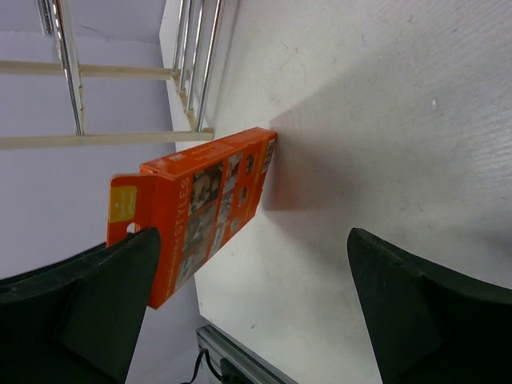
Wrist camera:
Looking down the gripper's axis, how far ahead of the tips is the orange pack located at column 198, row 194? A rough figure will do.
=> 0.05 m
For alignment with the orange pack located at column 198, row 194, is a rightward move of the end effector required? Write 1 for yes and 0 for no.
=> 0
